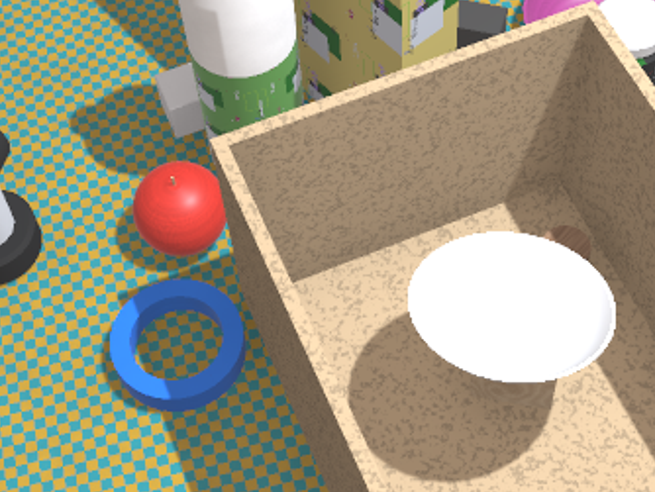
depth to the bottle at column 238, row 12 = 98.5 cm.
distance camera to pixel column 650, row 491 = 101.9 cm.
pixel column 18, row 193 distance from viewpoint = 119.2 cm.
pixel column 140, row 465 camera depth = 105.2 cm.
